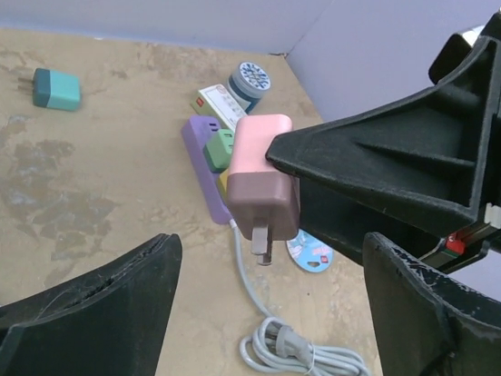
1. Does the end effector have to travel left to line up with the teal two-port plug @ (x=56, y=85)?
yes
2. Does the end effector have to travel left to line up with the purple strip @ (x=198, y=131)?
yes
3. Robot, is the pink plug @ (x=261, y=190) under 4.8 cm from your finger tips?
yes
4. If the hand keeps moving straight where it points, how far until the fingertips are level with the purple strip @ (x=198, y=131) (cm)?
33.3 cm
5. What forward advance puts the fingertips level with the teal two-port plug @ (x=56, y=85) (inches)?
11.9 in
